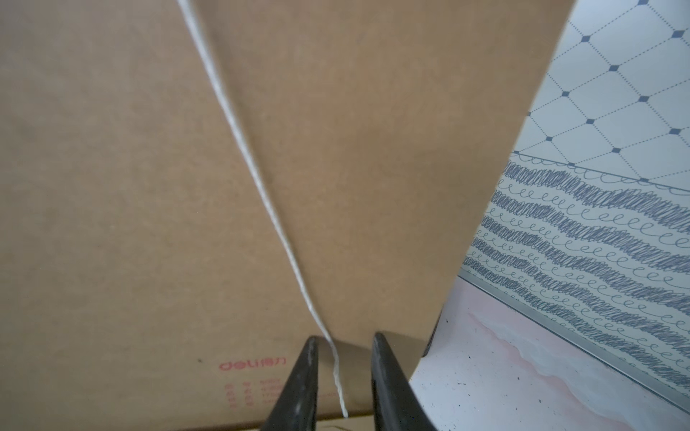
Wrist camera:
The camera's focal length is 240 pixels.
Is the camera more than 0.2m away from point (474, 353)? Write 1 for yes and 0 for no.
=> 1
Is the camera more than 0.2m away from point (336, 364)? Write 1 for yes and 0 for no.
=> 0
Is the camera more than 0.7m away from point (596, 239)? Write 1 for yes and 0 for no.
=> 0
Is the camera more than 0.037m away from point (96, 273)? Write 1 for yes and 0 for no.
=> 1
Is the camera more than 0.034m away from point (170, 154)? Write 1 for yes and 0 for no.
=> 1
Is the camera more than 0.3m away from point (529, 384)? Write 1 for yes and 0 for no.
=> 1
